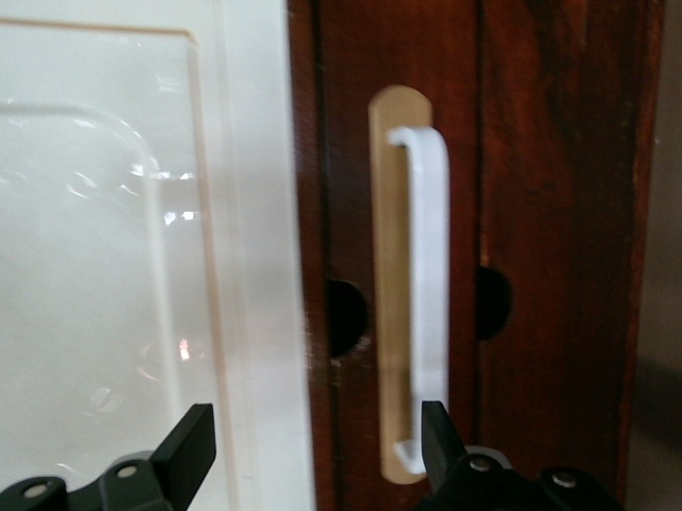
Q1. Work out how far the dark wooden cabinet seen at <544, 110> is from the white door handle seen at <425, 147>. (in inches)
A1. 3 inches

